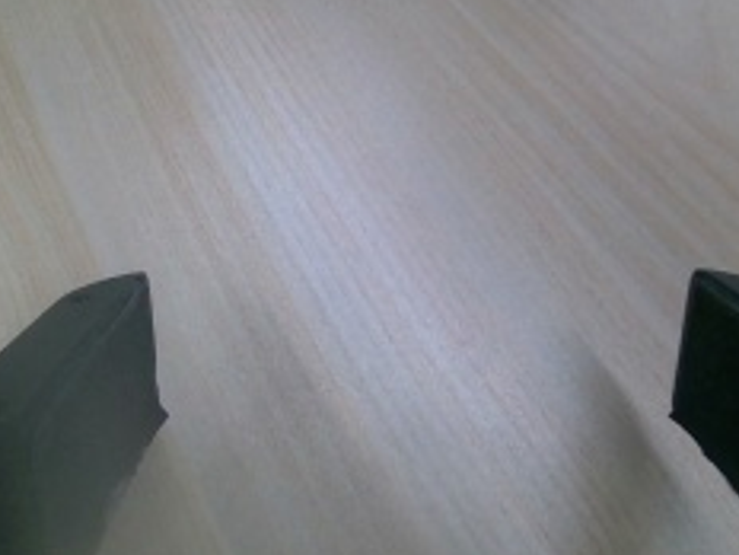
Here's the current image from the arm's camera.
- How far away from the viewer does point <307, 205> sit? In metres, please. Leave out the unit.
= 0.132
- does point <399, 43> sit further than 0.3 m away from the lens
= no
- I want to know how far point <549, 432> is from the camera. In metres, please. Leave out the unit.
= 0.115
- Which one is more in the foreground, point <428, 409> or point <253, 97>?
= point <428, 409>
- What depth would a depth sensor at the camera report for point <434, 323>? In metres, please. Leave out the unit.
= 0.123
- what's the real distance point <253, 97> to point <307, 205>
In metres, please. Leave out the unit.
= 0.029
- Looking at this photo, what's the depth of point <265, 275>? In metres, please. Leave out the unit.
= 0.126
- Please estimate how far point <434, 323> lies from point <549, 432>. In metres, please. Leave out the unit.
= 0.026
